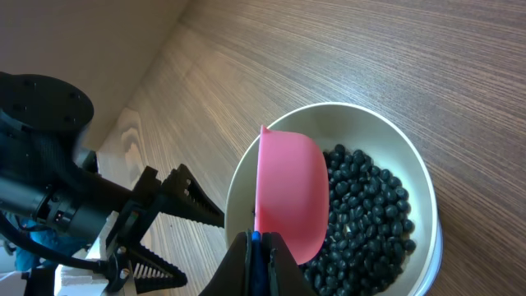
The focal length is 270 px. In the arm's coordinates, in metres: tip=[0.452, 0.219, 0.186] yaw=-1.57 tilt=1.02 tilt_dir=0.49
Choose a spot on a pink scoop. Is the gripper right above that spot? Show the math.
Pink scoop: at (292, 182)
Spot straight below the gripper: (303, 249)
Gap right in the picture: about 0.002 m
Gap up in the picture: about 0.029 m
Picture right, in the arm's axes = (cos(yaw), sin(yaw)) = (cos(-1.57), sin(-1.57)) = (0.001, -1.000)
Picture up, in the arm's axes = (-sin(yaw), cos(yaw)) = (1.000, 0.001)
Move = gap right * picture right + gap up * picture up = 0.002 * (0.001, -1.000) + 0.029 * (1.000, 0.001) = (0.029, -0.002) m
Goal = tip + move = (0.452, 0.219) + (0.029, -0.002) = (0.481, 0.217) m
Distance to move = sqrt(0.029^2 + (-0.002)^2) = 0.029 m
Lined up (within 0.02 m)? 0.029 >= 0.02, so no
